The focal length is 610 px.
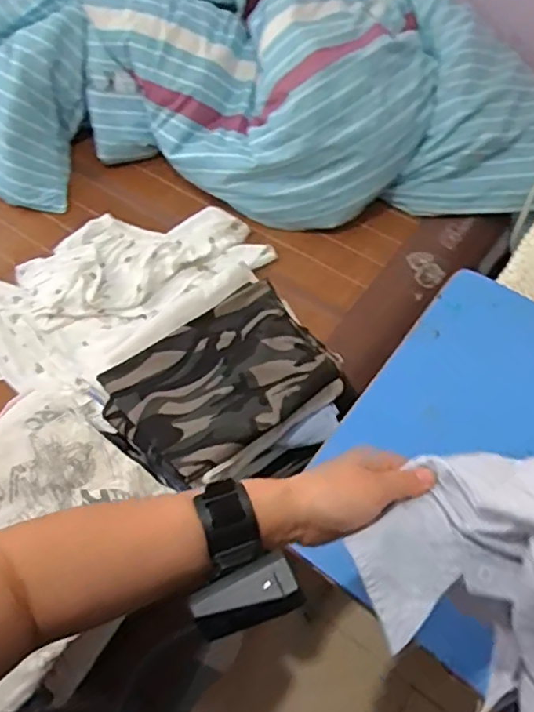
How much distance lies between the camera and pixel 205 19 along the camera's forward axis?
1219mm

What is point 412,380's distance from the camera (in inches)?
27.40

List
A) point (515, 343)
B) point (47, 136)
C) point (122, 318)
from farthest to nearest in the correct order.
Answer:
point (47, 136) → point (122, 318) → point (515, 343)

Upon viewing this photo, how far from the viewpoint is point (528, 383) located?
70.8 centimetres

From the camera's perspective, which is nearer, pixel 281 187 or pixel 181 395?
pixel 181 395

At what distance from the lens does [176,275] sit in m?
1.20

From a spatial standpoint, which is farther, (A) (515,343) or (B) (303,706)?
(B) (303,706)

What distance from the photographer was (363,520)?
421 millimetres

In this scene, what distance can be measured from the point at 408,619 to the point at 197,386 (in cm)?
41.1

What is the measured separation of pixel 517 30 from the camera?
4.488 feet

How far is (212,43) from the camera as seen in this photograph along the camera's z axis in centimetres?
120.3

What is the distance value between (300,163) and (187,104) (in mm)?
275

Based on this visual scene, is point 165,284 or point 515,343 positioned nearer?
point 515,343

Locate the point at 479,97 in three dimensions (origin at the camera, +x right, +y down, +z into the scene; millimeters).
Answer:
(415, -506, 1195)

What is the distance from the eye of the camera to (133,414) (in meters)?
0.71

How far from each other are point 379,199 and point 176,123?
44.8 cm

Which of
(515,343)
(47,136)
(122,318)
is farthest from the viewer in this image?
(47,136)

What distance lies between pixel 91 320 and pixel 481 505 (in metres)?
0.89

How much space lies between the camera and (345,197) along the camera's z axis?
1.20 meters

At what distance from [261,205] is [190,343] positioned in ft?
1.77

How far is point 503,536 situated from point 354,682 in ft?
3.14

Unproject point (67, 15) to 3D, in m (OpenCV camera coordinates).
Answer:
(-0.438, -0.749, 1.309)

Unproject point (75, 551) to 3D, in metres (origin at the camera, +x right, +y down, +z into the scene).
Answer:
(-0.118, 0.120, 0.371)
